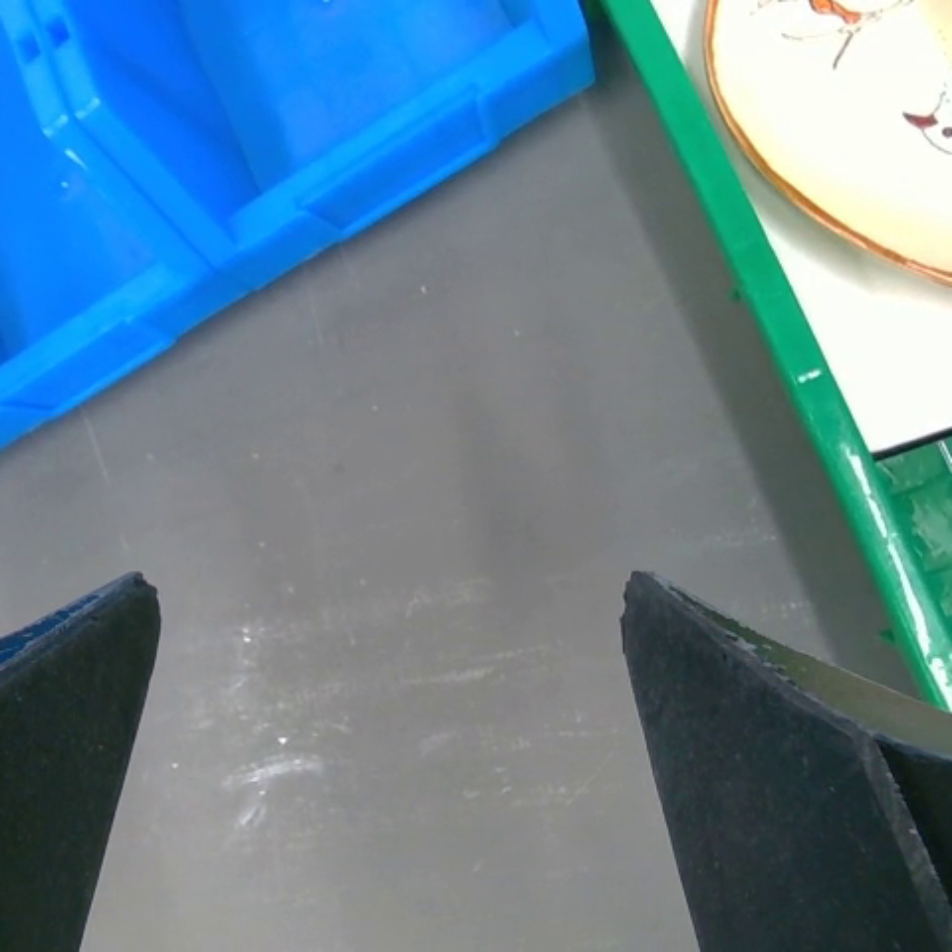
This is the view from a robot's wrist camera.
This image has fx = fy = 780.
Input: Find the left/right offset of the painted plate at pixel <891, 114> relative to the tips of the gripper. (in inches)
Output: right 6.3 in
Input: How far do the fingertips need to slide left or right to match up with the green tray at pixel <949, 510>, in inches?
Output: right 7.2 in
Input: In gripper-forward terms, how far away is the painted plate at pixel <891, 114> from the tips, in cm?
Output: 16.9 cm
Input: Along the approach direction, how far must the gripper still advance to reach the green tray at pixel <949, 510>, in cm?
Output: 7.6 cm
